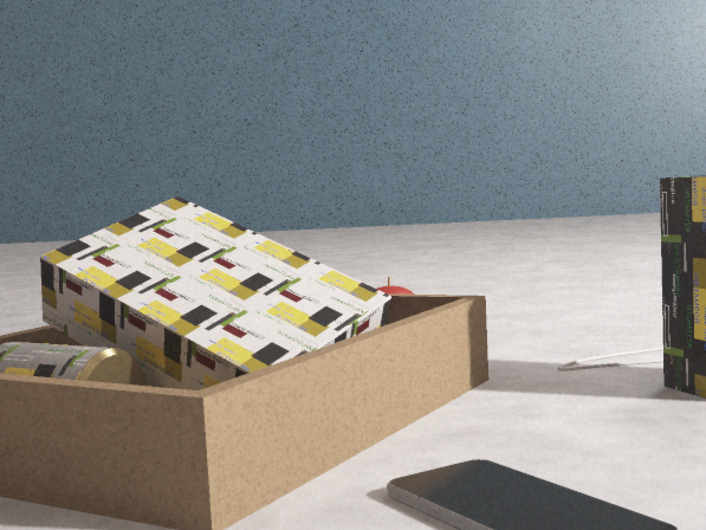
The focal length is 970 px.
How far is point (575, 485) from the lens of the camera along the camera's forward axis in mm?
570

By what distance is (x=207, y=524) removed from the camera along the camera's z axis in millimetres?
514

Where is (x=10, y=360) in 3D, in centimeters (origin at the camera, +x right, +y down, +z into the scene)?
(-24.3, 6.7, 67.6)

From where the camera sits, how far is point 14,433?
58.1 centimetres

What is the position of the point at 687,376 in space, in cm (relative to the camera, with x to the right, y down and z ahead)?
(26.3, 8.8, 77.6)

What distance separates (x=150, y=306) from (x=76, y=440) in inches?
5.84

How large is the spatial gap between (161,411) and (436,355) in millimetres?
296

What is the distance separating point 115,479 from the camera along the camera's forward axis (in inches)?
21.40

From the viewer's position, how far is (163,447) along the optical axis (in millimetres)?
523

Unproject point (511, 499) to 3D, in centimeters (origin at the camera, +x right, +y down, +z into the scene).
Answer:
(8.5, 12.6, 52.6)

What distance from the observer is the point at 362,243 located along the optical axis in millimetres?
2593

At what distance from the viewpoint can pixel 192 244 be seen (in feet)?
2.519

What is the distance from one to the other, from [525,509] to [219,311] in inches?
10.84

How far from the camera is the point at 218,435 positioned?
20.36 inches

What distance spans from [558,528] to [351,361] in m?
0.203

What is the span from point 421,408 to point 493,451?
10.4 centimetres

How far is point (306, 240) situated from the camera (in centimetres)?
280.3
